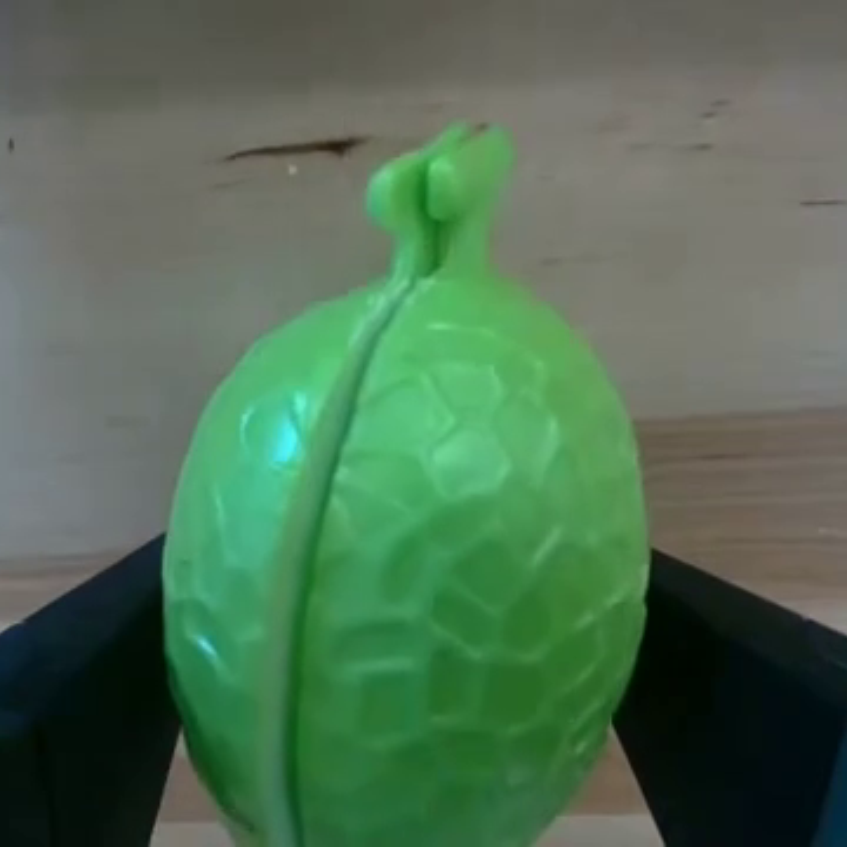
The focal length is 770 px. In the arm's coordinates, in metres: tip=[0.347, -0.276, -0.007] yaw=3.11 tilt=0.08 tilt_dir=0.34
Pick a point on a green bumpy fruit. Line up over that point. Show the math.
Green bumpy fruit: pixel (405, 615)
Going straight down, the gripper lands at: (390, 556)
Gap right in the picture: about -0.001 m
Gap up in the picture: about 0.018 m, ignoring height (the point only appears below the landing spot because of the viewpoint)
Picture right, in the arm's axes = (cos(yaw), sin(yaw)) = (cos(3.11), sin(3.11)) = (-1.000, 0.032)
Picture up, in the arm's axes = (-sin(yaw), cos(yaw)) = (-0.032, -1.000)
Move = gap right * picture right + gap up * picture up = -0.001 * (-1.000, 0.032) + 0.018 * (-0.032, -1.000) = (0.000, -0.018) m
New position = tip + move = (0.347, -0.276) + (0.000, -0.018) = (0.347, -0.294) m
Distance to move = sqrt(0.000^2 + (-0.018)^2) = 0.018 m
Lined up before the move (within 0.02 m)? 0.018 < 0.02, so yes
